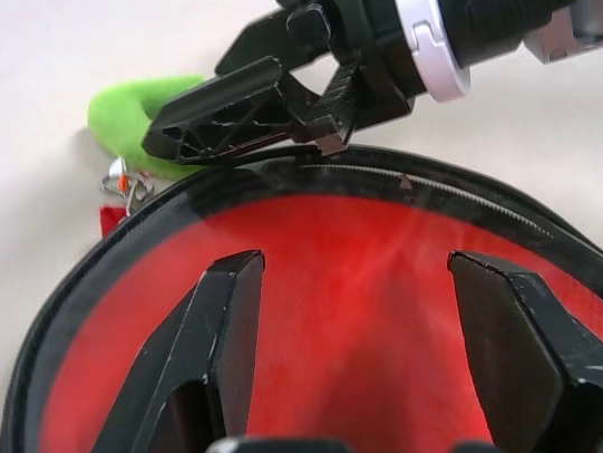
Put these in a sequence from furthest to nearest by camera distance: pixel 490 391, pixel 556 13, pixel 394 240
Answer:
pixel 394 240, pixel 556 13, pixel 490 391

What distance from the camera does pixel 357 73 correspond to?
139 mm

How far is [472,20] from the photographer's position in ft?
0.378

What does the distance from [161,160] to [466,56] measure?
12.5 cm

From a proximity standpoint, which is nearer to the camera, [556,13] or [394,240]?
[556,13]

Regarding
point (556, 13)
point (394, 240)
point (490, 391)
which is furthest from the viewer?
point (394, 240)

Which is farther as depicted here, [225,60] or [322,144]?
[225,60]

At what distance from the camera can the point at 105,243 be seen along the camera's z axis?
17.0 centimetres

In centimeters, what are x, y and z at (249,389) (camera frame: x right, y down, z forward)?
(-1.0, 3.2, 8.6)

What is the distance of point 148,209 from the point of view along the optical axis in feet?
0.593

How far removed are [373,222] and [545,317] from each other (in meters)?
0.106

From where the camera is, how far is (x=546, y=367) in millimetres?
63

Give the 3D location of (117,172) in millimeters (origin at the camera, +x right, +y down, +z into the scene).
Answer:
(-82, -24, 200)

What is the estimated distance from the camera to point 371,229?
0.171 meters

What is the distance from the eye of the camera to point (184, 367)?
0.063 m

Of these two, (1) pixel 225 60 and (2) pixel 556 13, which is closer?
(2) pixel 556 13

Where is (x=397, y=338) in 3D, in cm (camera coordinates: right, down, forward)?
(3.0, 3.5, 13.6)

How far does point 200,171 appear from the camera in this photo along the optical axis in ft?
0.627

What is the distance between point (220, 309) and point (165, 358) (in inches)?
0.45

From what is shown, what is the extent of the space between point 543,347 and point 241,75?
11.9 centimetres

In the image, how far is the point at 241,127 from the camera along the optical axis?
0.151 m

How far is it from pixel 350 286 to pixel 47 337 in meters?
0.100

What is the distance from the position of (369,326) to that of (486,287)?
6.0 cm
